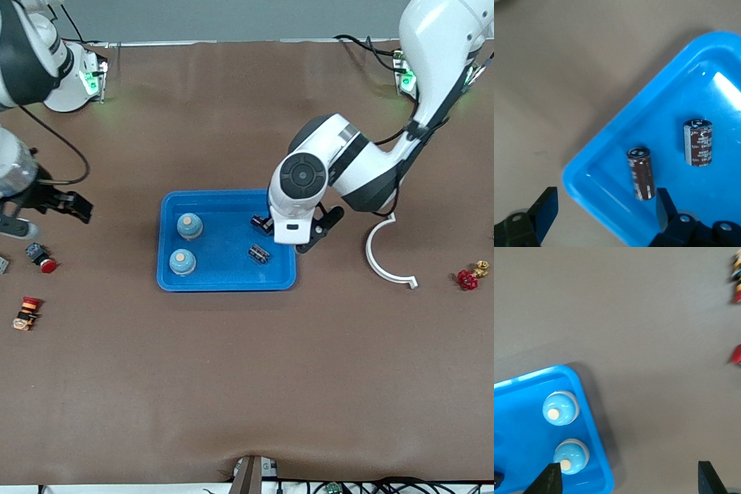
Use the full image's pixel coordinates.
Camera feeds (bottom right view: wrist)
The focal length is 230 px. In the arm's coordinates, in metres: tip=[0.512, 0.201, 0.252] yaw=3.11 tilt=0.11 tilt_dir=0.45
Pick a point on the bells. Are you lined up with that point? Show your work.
Bells: at (560, 406)
Where the gripper would land: (651, 390)
Gap right in the image: about -0.153 m
Gap up in the image: about -0.021 m
Image right, in the arm's axes = (cos(yaw), sin(yaw)) = (cos(3.11), sin(3.11)) = (-1.000, 0.032)
Image up, in the arm's axes = (-sin(yaw), cos(yaw)) = (-0.032, -1.000)
Move = gap right * image right + gap up * image up = -0.153 * (-1.000, 0.032) + (-0.021) * (-0.032, -1.000) = (0.154, 0.016) m
Goal = tip + move = (0.512, 0.201) + (0.154, 0.016) = (0.666, 0.217) m
Distance to move = sqrt(0.154^2 + 0.016^2) = 0.155 m
Lined up (within 0.02 m)? 0.155 >= 0.02, so no
